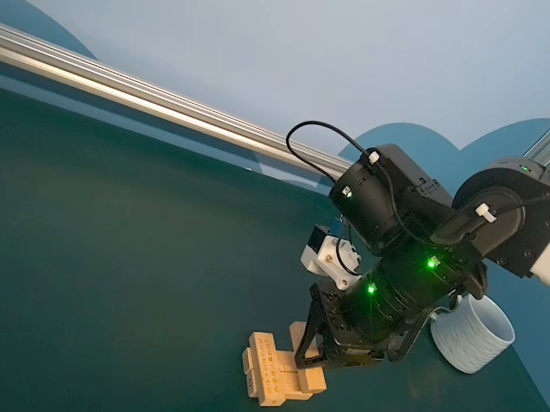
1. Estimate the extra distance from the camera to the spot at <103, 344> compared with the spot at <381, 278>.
roughly 0.058 m
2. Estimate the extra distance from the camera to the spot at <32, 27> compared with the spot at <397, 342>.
roughly 0.241 m
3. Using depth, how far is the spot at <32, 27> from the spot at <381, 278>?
roughly 0.548 m
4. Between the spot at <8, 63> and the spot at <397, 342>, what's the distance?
roughly 0.539 m
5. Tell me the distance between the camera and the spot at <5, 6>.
roughly 0.536 m
